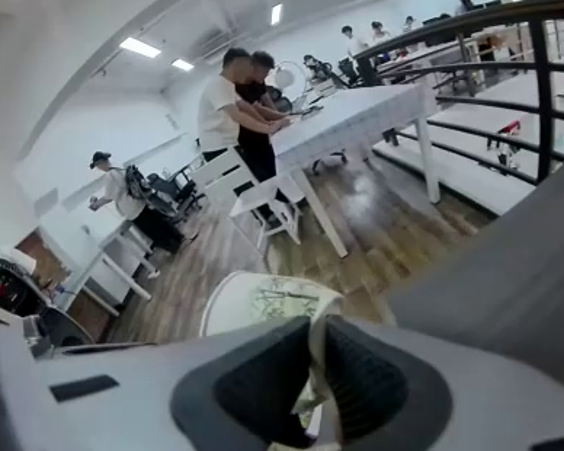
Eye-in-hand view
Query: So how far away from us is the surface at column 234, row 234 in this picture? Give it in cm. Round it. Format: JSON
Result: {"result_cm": 244}
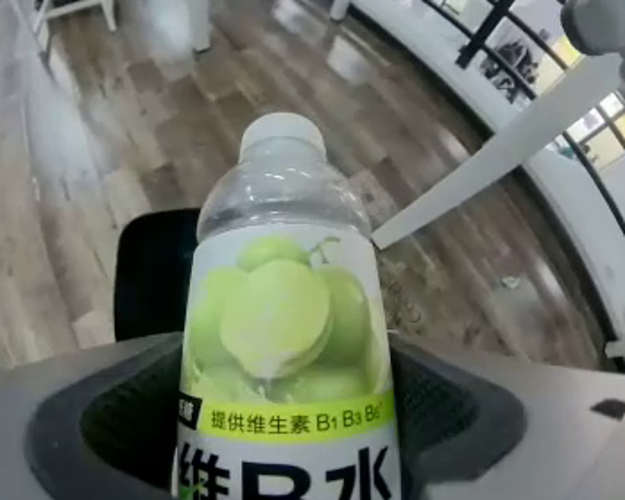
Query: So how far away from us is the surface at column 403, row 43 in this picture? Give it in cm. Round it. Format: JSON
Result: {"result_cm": 99}
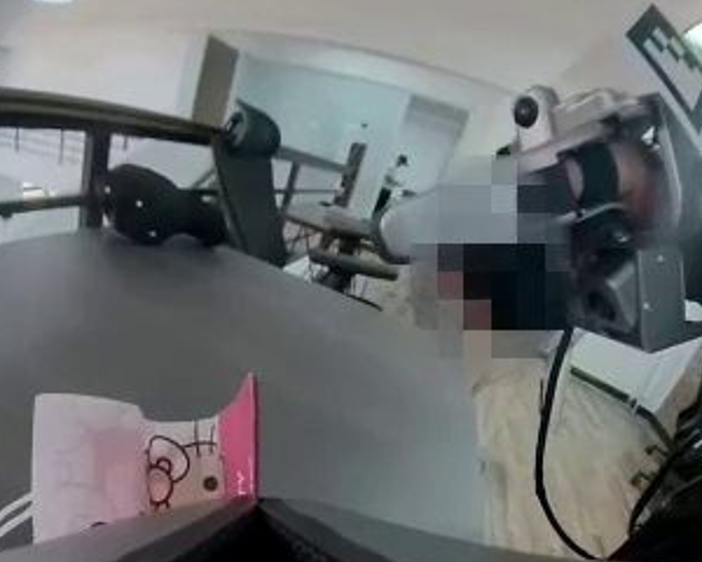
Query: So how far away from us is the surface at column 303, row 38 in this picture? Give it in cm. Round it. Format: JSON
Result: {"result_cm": 372}
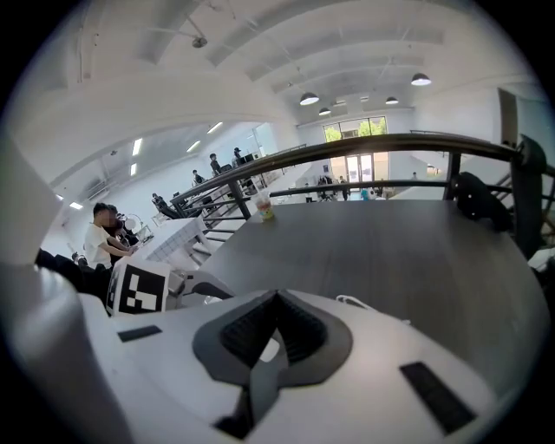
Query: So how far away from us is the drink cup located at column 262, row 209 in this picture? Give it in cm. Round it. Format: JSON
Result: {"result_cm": 65}
